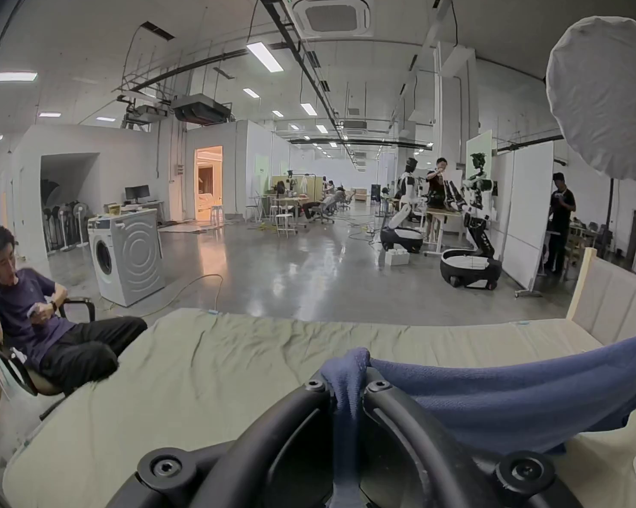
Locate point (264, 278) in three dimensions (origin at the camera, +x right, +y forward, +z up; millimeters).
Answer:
(-638, 2864, -289)

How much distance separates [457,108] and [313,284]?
557.5 centimetres

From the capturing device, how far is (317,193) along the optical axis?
672.7 cm

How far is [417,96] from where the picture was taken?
18.697ft

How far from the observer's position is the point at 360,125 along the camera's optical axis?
681.8 cm

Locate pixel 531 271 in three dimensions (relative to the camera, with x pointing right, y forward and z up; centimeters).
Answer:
(241.9, 206.3, -17.7)

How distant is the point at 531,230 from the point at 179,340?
3345mm

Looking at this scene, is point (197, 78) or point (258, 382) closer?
point (258, 382)

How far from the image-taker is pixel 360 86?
631.9cm

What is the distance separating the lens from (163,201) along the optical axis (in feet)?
20.649

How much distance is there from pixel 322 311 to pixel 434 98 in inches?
248.22

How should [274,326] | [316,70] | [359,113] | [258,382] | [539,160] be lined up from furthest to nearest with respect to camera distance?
[359,113] → [316,70] → [539,160] → [274,326] → [258,382]

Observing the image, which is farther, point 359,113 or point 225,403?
point 359,113

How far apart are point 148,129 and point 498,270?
29.032 ft

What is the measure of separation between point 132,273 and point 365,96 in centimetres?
759.7

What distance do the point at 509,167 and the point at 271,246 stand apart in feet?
13.333

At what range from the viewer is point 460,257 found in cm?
243.6

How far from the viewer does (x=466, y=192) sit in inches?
92.67

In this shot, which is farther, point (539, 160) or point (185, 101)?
point (185, 101)

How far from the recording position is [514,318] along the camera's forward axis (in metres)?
1.695

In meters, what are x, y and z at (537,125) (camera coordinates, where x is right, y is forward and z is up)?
(6.473, 4.670, 4.065)

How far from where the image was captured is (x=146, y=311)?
1879 millimetres

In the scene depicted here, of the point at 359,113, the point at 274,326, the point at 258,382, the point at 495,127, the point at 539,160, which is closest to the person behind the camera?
the point at 258,382
